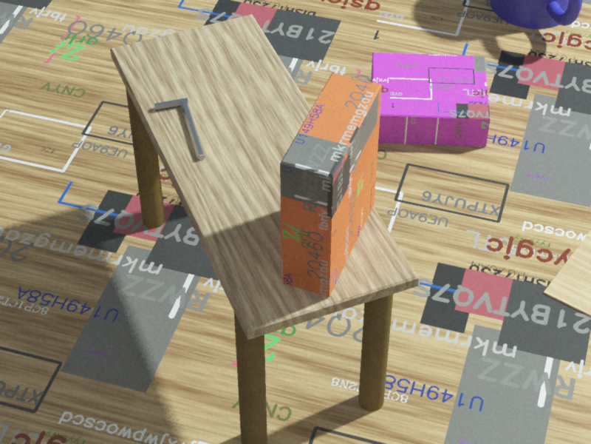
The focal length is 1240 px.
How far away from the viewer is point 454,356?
2.447 ft

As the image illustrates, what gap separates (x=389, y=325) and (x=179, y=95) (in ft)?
0.590

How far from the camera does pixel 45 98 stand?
91.1 cm

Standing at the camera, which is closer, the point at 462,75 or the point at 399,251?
the point at 399,251

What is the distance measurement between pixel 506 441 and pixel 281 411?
0.424 feet

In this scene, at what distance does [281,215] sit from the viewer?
0.579 meters

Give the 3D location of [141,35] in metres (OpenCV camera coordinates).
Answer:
(-0.120, -0.144, 0.963)

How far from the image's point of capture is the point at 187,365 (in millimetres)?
741

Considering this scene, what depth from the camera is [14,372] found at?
0.737 m

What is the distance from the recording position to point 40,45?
954 mm

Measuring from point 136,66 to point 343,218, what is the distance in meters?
0.204

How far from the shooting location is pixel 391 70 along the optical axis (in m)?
0.891

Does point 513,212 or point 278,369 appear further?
point 513,212

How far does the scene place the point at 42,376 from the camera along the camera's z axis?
735mm

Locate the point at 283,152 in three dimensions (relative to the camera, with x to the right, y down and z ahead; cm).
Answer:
(-0.7, -3.8, 68.0)

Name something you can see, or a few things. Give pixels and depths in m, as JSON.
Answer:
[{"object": "box", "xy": [329, 183], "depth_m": 0.552}]

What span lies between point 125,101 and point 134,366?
9.63 inches
